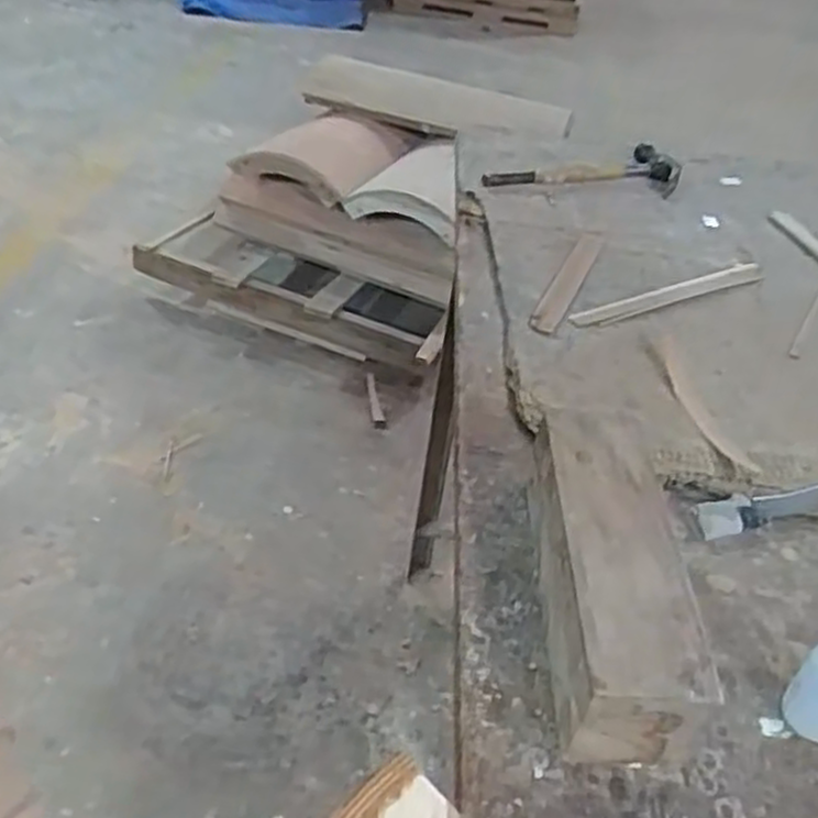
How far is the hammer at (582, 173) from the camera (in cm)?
96.8
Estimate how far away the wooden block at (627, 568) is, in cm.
49.2
